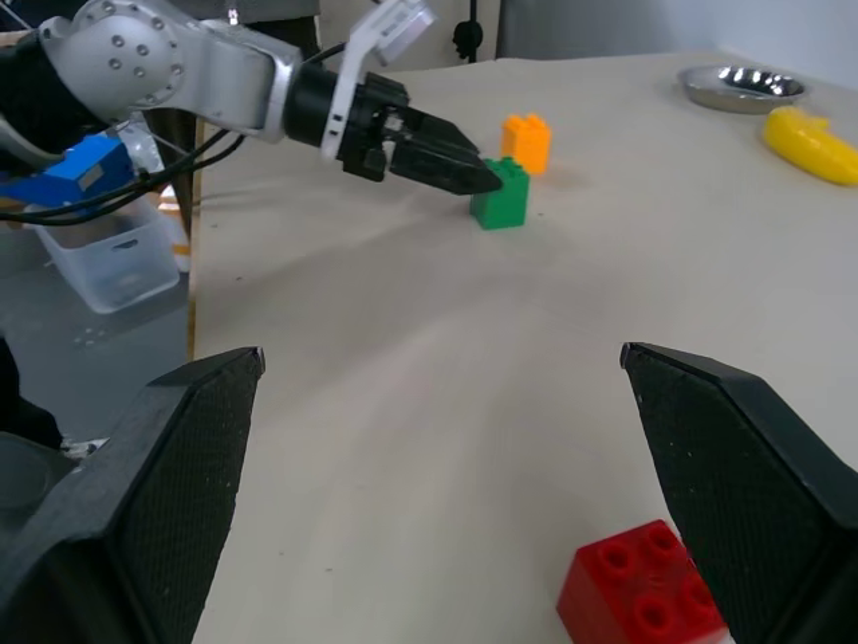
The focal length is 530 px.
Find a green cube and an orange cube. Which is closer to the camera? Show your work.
Green cube: at (502, 208), depth ~ 37.7 cm
Orange cube: at (526, 141), depth ~ 44.3 cm
Depths: 37.7 < 44.3
Answer: green cube
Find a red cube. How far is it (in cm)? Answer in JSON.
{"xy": [636, 589], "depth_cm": 14.8}
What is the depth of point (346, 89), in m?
0.319
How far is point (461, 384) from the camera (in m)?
0.263
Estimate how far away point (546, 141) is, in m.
0.447
